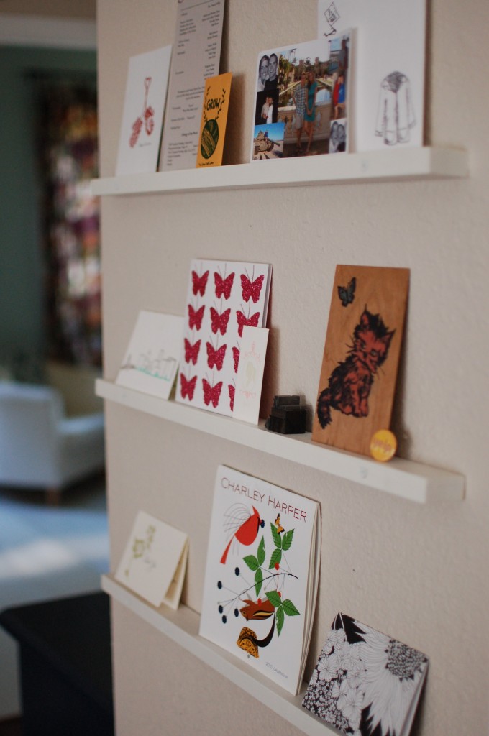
<question>Tell me the distance from the camera to the point at (152, 454). No need to be exact.</question>
<answer>I'd say 1.4 m.</answer>
<question>Tell me the distance from the camera to the folded white note card seen at (154, 560). No need to be exact.</question>
<answer>I'd say 1.4 m.</answer>
<question>Tell me the distance from the camera to the card with pink butterfly pattern seen at (218, 329). No need to be exact.</question>
<answer>I'd say 1.3 m.</answer>
<question>Tell me the distance from the camera to the white card with red shovel illustration seen at (144, 112). No need to be exact.</question>
<answer>I'd say 1.4 m.</answer>
<question>Tell me the distance from the camera to the photo collage postcard seen at (303, 98). No need to be exact.</question>
<answer>I'd say 1.1 m.</answer>
<question>Tell me the distance from the camera to the small card with bird drawing seen at (262, 576). No need to be exact.</question>
<answer>I'd say 1.2 m.</answer>
